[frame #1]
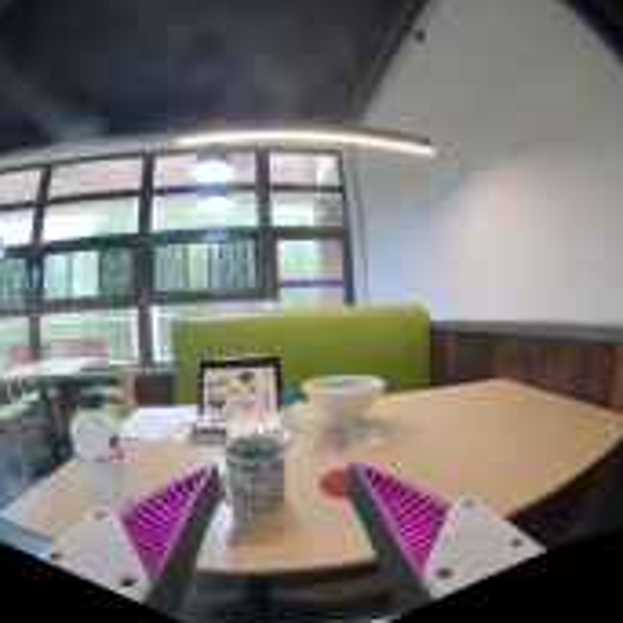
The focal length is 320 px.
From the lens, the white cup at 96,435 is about 0.28 m away.
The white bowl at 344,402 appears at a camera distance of 0.69 m.
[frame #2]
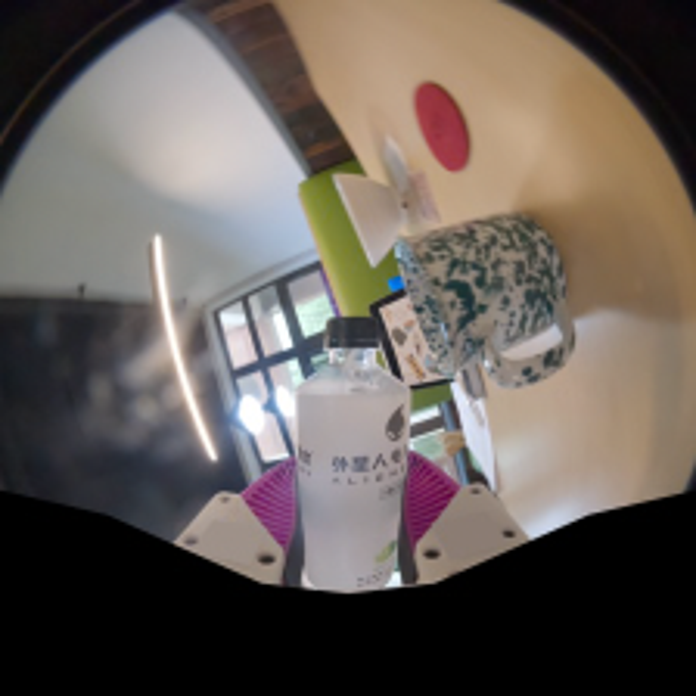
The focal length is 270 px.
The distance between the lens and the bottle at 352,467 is 0.10 m.
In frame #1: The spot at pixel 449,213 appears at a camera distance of 1.81 m.
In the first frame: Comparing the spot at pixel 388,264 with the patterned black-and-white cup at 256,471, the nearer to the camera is the patterned black-and-white cup at 256,471.
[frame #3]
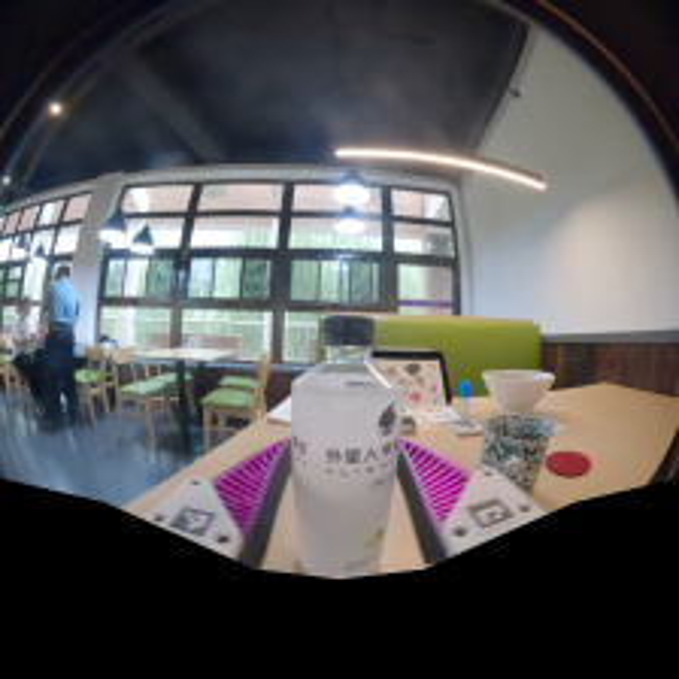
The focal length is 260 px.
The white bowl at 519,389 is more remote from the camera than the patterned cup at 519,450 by 0.28 m.
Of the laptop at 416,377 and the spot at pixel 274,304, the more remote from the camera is the spot at pixel 274,304.
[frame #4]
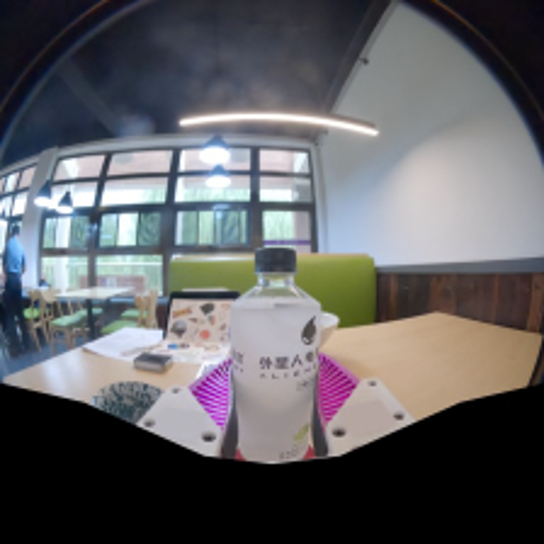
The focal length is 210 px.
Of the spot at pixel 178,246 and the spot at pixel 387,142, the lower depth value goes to the spot at pixel 387,142.
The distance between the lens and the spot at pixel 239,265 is 1.25 m.
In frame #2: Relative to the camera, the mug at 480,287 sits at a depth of 0.11 m.
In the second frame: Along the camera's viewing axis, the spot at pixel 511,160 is 0.11 m out.
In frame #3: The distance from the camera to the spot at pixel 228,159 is 2.62 m.
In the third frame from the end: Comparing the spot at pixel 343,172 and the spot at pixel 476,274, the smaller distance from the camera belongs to the spot at pixel 476,274.
